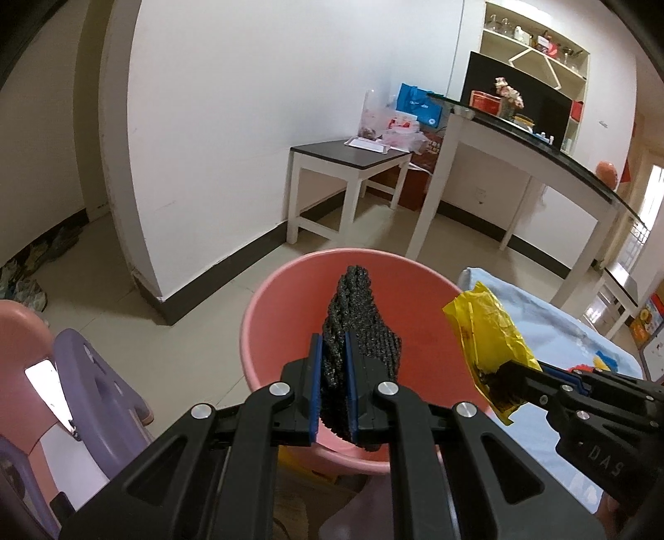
The distance from the camera to point [544, 293] comes out to 1282 mm.
The actual distance between point [421, 297] and point [364, 305] is close to 151 mm.
Depth-wise, of point [537, 163] and point [364, 305], the nearer is point [364, 305].
